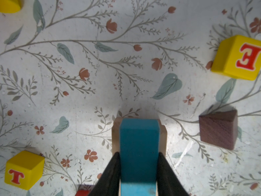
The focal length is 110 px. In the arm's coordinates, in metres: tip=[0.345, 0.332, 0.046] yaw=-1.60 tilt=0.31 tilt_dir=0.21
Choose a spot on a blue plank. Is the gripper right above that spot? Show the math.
Blue plank: at (139, 135)
Spot straight below the gripper: (137, 158)
Error right in the image ~ 0.001 m
Error up in the image ~ 0.025 m
Image right, in the arm's axes = (cos(yaw), sin(yaw)) = (cos(-1.60), sin(-1.60)) = (-0.029, -1.000)
Image up, in the arm's axes = (-sin(yaw), cos(yaw)) = (1.000, -0.029)
Move = error right * image right + error up * image up = 0.001 * (-0.029, -1.000) + 0.025 * (1.000, -0.029) = (0.025, -0.002) m
New position = tip + move = (0.345, 0.332) + (0.025, -0.002) = (0.370, 0.330) m
Length of the move = sqrt(0.025**2 + (-0.002)**2) = 0.025 m
Lined up (within 0.02 m)? 0.025 >= 0.02, so no
